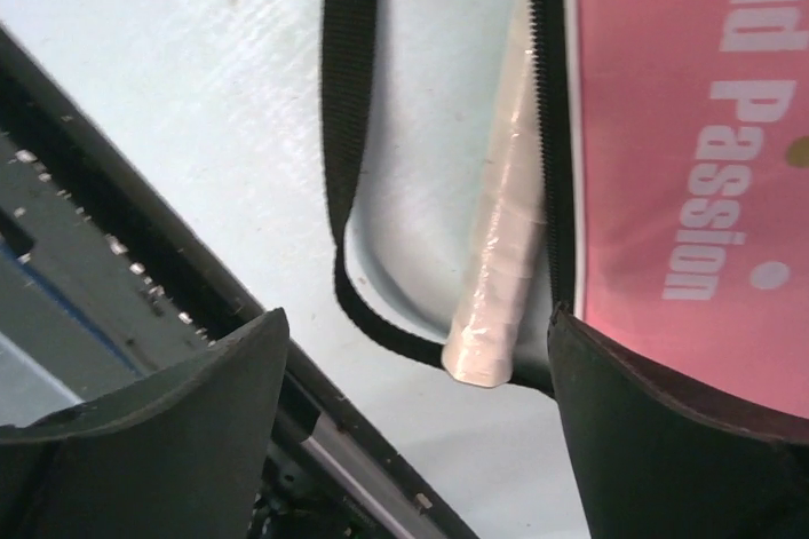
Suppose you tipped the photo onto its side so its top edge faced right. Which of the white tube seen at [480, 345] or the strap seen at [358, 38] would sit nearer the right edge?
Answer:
the strap
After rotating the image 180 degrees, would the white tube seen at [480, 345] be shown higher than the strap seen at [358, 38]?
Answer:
yes
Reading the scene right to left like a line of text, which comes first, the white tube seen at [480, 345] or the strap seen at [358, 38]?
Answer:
the white tube
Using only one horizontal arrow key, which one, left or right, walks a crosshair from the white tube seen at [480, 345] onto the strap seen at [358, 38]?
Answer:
left
